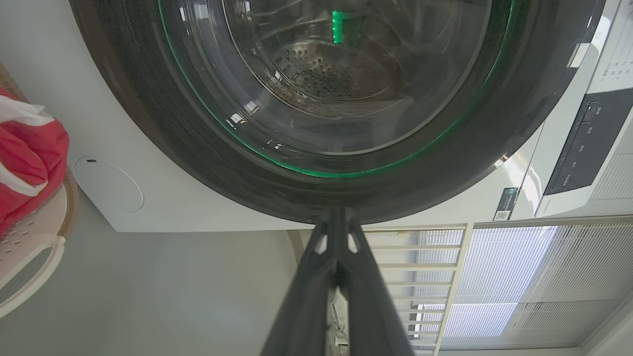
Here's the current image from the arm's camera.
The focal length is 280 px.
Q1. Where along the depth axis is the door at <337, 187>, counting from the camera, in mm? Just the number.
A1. 368

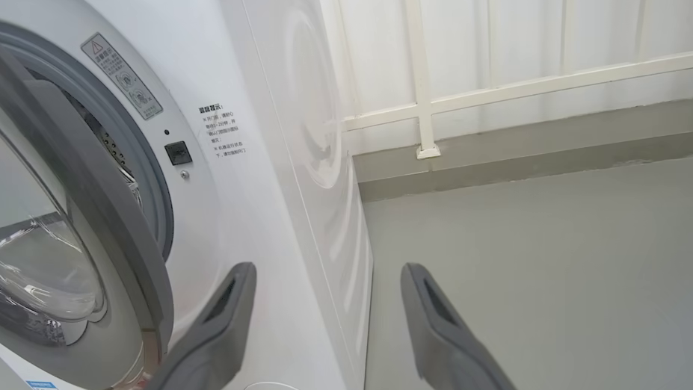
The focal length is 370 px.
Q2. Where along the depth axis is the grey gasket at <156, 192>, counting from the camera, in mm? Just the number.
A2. 382

